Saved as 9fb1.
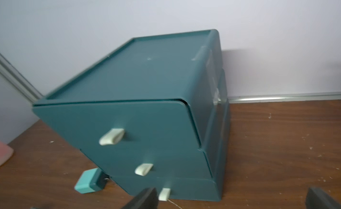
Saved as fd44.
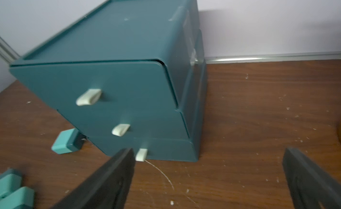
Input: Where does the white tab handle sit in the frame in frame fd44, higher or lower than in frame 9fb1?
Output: Higher.
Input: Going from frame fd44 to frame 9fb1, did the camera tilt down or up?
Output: Up.
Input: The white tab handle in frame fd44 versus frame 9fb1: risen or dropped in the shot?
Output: Risen.
